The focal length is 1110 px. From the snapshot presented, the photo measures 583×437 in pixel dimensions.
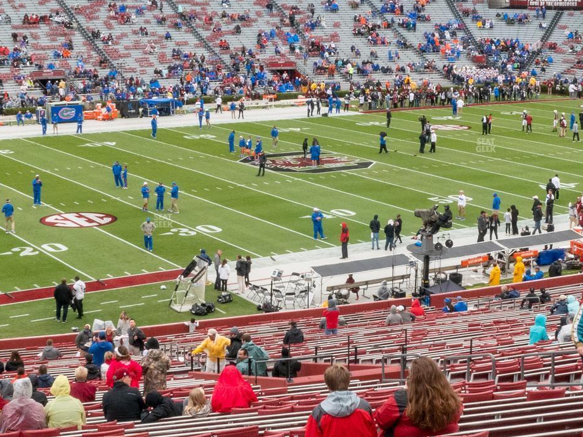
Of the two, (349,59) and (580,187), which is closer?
(580,187)

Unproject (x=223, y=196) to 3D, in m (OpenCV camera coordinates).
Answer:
(-2.01, -0.67, 32.93)

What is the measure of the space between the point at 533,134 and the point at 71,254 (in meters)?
24.8

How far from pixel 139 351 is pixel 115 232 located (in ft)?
38.7

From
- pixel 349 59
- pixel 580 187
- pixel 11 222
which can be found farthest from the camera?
pixel 349 59

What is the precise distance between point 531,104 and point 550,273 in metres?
33.6

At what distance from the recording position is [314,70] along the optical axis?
2439 inches

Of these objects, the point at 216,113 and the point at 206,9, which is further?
the point at 206,9

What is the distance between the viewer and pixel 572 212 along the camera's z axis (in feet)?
96.2

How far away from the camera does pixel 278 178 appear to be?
35.7 m

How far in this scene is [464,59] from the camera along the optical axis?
66.7 meters

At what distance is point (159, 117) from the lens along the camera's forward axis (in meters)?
50.8

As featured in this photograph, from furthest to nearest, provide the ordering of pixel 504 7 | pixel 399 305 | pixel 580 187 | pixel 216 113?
pixel 504 7
pixel 216 113
pixel 580 187
pixel 399 305

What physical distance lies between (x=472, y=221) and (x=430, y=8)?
4556 centimetres

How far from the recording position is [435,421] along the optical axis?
217 inches

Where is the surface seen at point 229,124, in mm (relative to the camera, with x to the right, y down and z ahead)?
(-2679, -4105, 48267)

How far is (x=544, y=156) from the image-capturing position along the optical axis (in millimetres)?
39906

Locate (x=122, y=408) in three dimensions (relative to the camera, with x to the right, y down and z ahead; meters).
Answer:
(-1.41, 1.59, 9.40)

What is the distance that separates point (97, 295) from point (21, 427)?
1484 cm

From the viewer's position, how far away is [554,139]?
144 ft

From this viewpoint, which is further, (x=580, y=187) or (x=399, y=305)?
(x=580, y=187)

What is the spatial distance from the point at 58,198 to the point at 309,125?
58.8 feet

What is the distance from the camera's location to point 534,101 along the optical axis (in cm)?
5877
